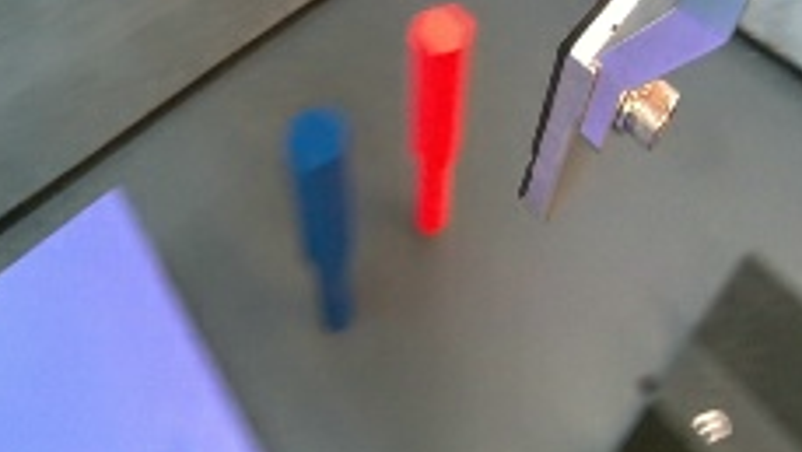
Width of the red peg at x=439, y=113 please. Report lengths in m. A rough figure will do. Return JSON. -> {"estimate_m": 0.02}
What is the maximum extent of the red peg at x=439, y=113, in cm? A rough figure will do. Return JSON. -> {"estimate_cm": 10}
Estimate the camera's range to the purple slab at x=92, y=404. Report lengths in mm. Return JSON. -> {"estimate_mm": 197}
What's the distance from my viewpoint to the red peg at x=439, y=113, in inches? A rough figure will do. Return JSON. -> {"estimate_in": 9}
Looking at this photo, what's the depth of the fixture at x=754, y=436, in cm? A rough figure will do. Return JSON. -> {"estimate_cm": 23}
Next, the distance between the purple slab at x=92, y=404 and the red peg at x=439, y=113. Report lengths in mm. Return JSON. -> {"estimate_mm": 157}
